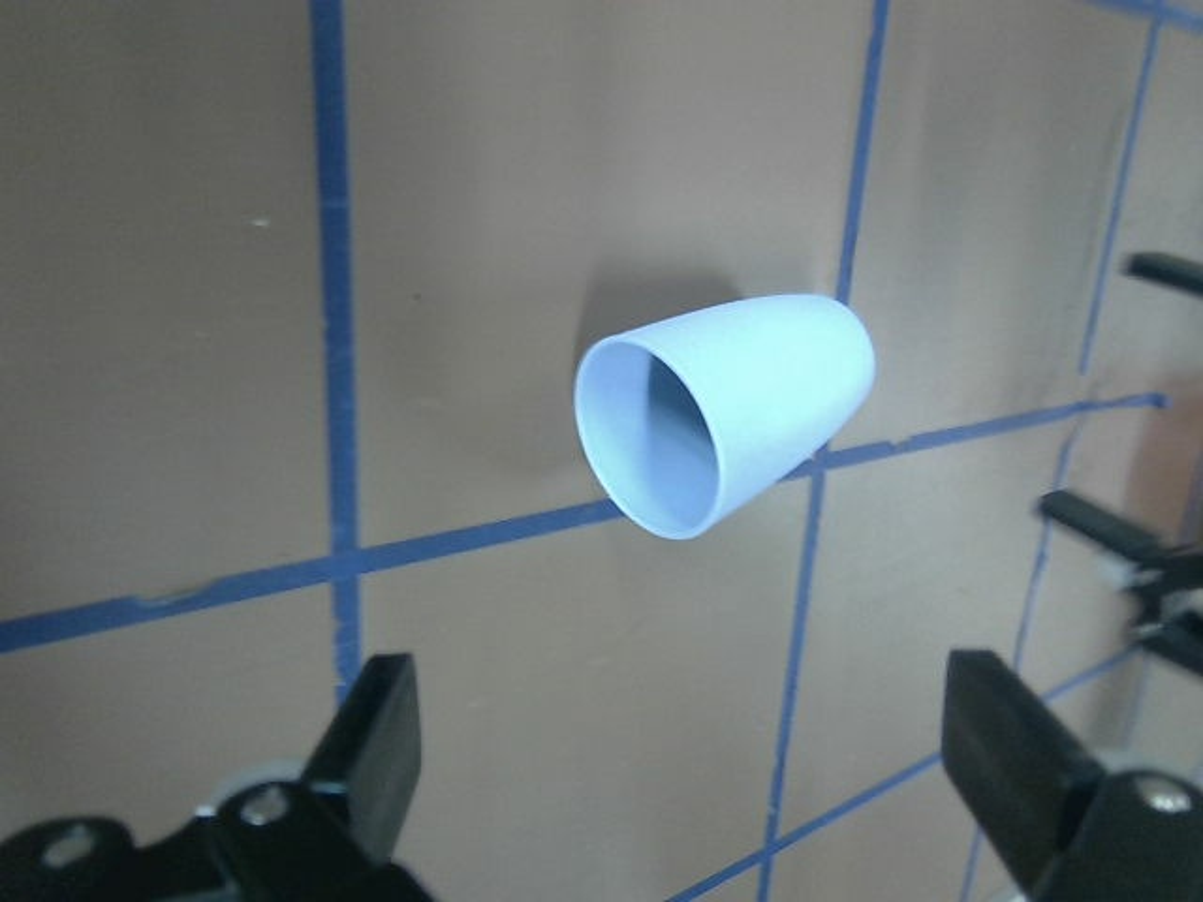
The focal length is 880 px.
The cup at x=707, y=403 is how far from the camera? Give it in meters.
0.287 m

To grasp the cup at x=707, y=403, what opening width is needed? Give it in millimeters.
70 mm

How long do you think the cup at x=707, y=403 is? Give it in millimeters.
122 mm

